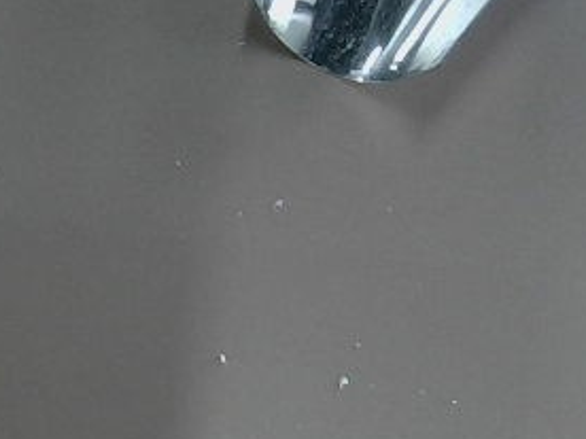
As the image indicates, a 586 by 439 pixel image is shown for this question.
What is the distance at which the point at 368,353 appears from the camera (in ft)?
1.073

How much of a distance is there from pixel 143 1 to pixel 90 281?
9.6 centimetres

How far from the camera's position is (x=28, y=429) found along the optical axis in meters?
0.327

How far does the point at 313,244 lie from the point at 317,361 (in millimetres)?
39

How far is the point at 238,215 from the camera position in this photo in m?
0.329

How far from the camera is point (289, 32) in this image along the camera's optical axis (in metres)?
0.317

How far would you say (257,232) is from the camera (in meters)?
0.329

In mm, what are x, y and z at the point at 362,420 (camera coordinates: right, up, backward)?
(23, -67, -326)

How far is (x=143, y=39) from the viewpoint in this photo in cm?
33.1

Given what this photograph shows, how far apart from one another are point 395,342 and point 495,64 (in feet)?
0.320

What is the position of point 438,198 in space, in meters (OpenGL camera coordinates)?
(0.048, 0.007, -0.328)

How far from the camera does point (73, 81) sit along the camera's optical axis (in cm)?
33.0

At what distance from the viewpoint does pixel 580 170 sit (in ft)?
1.076

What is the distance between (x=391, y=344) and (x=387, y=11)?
0.108 metres

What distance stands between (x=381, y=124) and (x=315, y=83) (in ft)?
0.084

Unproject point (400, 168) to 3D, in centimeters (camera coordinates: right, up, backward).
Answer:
(3.5, 1.7, -32.9)

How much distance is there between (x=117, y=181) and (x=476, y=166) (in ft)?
0.392

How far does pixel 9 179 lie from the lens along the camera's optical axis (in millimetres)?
330
